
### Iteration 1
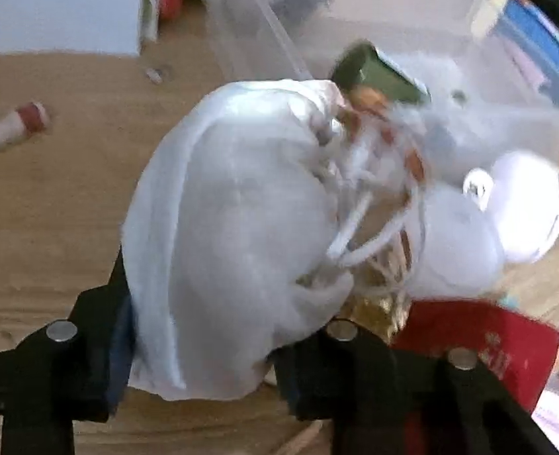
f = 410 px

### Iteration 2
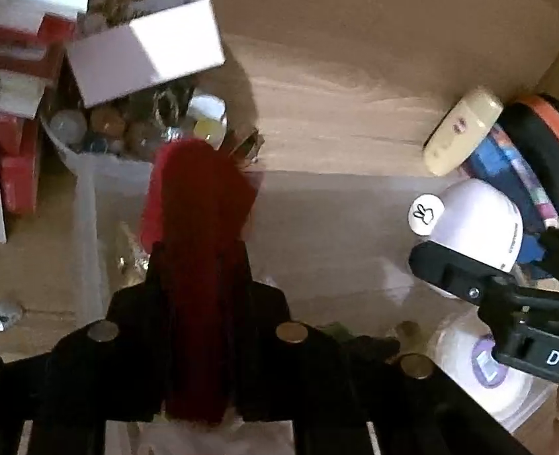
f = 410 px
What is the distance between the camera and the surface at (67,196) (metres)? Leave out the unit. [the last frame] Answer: 0.215
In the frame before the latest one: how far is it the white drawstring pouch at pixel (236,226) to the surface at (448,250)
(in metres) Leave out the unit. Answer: 0.133
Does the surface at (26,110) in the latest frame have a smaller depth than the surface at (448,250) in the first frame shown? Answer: yes
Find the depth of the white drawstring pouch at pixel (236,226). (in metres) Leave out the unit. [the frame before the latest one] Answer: 0.080
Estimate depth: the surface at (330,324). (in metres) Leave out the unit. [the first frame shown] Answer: 0.090
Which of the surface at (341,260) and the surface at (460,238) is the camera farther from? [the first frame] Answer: surface at (460,238)
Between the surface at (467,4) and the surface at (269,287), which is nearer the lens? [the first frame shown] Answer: surface at (269,287)
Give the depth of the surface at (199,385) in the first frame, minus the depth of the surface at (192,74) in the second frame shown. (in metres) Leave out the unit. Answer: -0.137
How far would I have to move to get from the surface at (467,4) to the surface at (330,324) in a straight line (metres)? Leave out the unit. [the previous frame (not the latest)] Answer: 0.331
